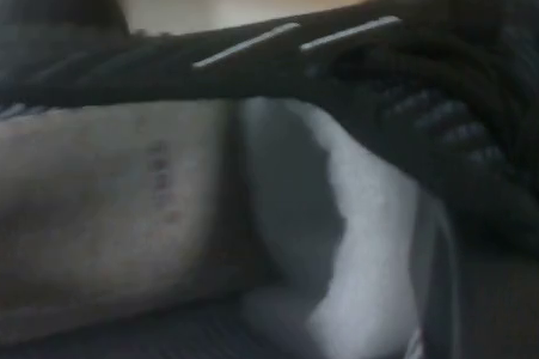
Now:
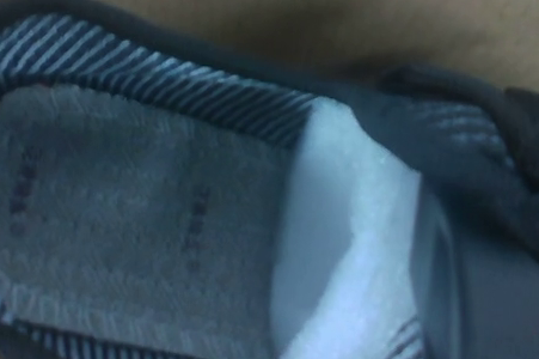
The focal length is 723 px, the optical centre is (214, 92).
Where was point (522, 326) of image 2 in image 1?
on the gripper
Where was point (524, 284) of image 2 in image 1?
on the gripper
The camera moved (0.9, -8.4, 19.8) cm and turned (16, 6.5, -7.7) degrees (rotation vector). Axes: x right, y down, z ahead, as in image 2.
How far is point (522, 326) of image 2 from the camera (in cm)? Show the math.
Same point in image 1: it moves with the camera, so can't triangulate
Depth ≈ 7.5 cm
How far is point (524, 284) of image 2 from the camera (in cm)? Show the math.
Same point in image 1: it moves with the camera, so can't triangulate
Depth ≈ 8.3 cm
